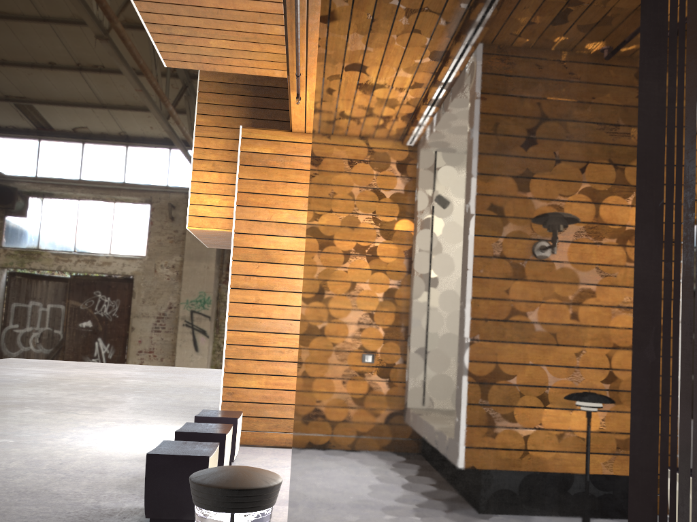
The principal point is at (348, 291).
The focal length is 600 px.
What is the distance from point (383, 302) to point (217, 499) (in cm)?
76

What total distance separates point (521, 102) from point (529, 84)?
0.05m

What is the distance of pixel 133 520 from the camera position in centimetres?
338

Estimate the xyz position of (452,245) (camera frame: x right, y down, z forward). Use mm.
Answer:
(237, -103, 1367)

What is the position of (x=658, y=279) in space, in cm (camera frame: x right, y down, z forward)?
(72, -3, 140)

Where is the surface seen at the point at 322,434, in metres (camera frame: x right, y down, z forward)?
(-0.06, 0.31, 1.31)

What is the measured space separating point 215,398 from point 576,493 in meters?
8.55

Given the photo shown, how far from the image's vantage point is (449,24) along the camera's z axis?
4.60 ft

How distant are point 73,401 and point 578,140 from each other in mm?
8164

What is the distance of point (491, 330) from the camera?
136cm

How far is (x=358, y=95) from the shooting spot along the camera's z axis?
1373 mm

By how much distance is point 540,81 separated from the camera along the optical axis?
141 centimetres

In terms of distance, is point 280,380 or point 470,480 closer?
point 470,480

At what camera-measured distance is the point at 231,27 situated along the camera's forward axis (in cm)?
393

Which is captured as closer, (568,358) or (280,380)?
(568,358)

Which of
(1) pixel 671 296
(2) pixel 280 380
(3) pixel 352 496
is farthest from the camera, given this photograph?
(2) pixel 280 380

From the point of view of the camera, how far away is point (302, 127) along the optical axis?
5.77 metres

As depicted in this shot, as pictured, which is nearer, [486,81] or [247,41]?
[486,81]

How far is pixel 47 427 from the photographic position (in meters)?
6.11

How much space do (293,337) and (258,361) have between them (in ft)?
1.29

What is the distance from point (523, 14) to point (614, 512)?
1166 millimetres

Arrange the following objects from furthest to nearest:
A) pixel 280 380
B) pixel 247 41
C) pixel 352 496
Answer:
pixel 280 380 → pixel 247 41 → pixel 352 496

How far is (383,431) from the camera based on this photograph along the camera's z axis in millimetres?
1325
